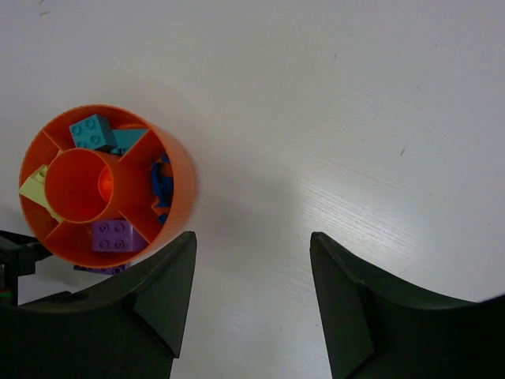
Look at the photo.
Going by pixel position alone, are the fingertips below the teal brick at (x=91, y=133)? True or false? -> true
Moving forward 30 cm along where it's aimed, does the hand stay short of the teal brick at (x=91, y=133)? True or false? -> false
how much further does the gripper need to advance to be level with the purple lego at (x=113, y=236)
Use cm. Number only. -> 8.0
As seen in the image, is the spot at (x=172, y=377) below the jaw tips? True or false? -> true
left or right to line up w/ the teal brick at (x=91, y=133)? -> left
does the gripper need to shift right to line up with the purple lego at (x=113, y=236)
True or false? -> false
